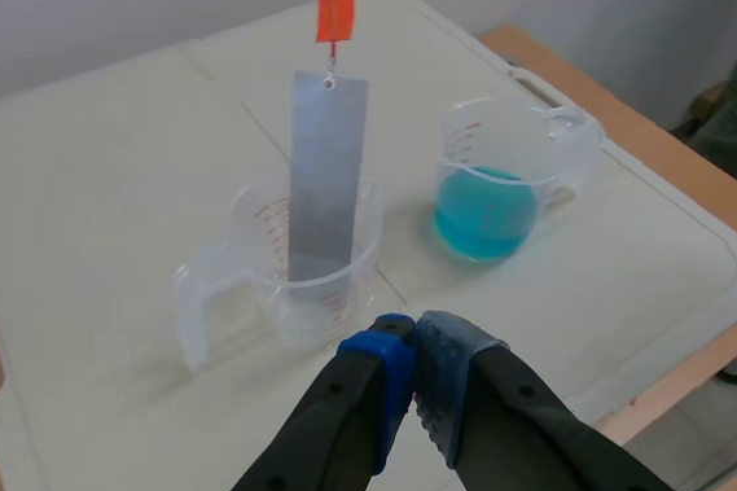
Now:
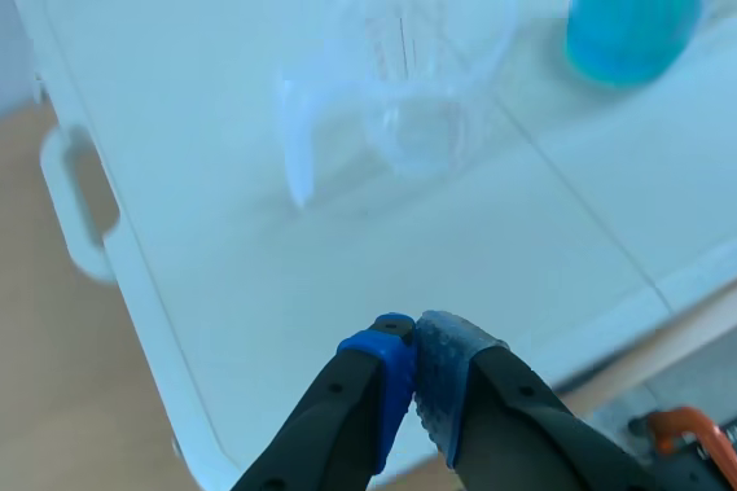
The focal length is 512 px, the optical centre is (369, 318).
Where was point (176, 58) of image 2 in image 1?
[81, 225]
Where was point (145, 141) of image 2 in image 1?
[39, 305]
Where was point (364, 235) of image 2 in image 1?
[254, 400]
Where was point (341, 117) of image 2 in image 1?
[237, 285]
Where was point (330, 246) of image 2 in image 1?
[221, 412]
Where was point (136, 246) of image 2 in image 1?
[16, 415]
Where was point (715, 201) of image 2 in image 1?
[566, 363]
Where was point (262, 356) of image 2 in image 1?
out of view
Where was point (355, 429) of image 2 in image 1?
on the gripper
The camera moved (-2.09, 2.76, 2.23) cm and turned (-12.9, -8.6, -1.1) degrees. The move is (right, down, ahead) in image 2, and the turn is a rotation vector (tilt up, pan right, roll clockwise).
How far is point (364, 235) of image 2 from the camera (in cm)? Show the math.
In image 1: (254, 400)
Lens distortion: small
Without the rotation = (254, 400) rotated by (12.9, 8.6, 1.1) degrees = (333, 282)
Disparity in y = 282 − 235 = 47 px
Pixels from centre = 282 − 318 = -36 px
Depth = (focal length × move down − pixels from centre × move ahead) ÷ disparity = (512 × 2.76 − (-36) × 2.23) ÷ 47 = (1413.12 − (-80.28)) ÷ 47 = 1493.4 ÷ 47 = 31.8 cm
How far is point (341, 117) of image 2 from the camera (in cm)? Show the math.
In image 1: (237, 285)
Lens distortion: small
Without the rotation = (237, 285) rotated by (12.9, 8.6, 1.1) degrees = (315, 166)
Disparity in y = 166 − 117 = 49 px
Pixels from centre = 166 − 318 = -152 px
Depth = (focal length × move down − pixels from centre × move ahead) ÷ disparity = (512 × 2.76 − (-152) × 2.23) ÷ 49 = (1413.12 − (-338.96)) ÷ 49 = 1752.08 ÷ 49 = 35.8 cm
